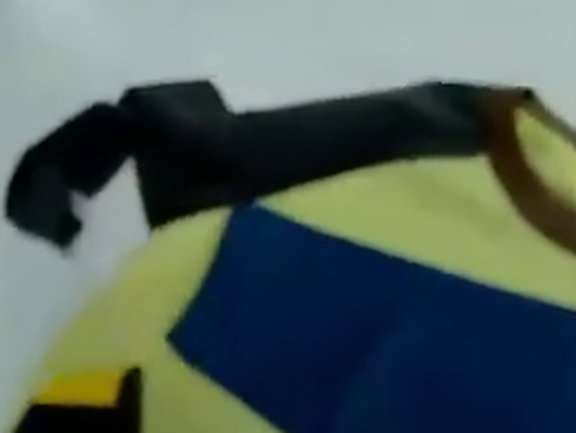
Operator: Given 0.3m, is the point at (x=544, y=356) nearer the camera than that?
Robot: Yes
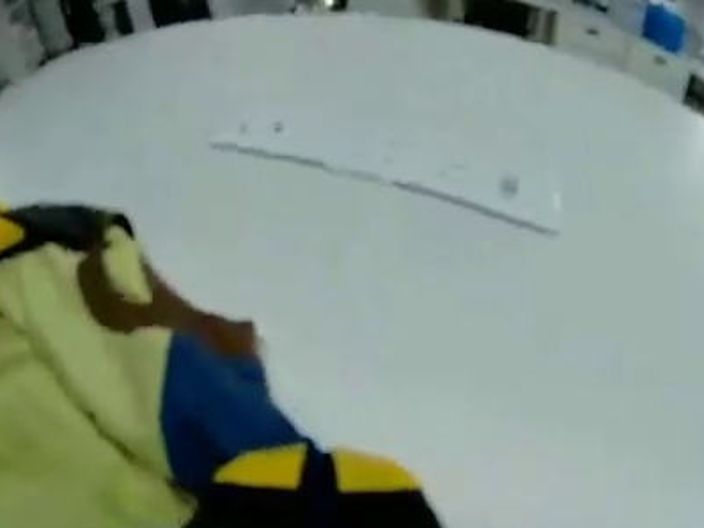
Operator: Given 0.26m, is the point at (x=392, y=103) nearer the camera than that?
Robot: No
